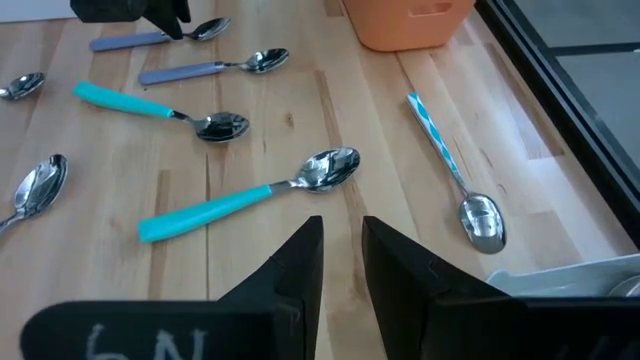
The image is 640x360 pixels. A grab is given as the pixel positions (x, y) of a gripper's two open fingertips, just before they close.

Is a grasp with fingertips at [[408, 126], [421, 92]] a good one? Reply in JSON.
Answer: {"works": false, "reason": "slips"}

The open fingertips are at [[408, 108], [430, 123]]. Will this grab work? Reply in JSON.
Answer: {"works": false, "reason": "too_narrow"}

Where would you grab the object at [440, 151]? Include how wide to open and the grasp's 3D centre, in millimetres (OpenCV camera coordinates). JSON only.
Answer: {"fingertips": [[415, 137], [443, 130]], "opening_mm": 31, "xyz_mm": [113, -43, 327]}

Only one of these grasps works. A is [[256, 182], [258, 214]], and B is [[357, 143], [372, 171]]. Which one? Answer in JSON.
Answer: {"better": "A", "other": "slips"}

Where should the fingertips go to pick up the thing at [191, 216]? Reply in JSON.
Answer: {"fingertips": [[251, 181], [264, 213]]}

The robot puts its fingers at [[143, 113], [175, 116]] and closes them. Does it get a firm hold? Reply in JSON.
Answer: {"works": false, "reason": "too_narrow"}

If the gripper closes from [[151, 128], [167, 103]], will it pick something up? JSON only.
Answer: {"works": true}

